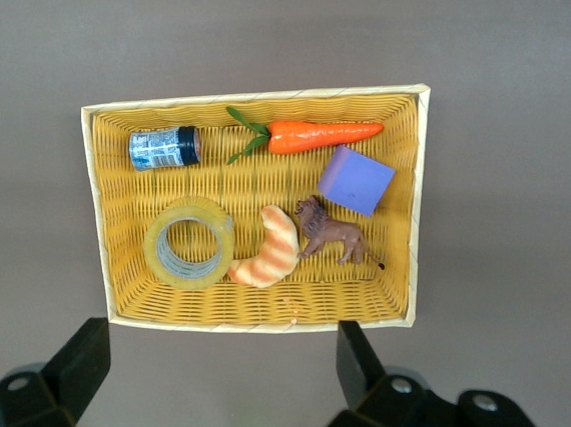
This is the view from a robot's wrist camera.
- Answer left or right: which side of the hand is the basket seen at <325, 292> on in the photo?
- right
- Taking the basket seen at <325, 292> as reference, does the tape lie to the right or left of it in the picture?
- left
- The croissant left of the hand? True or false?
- false
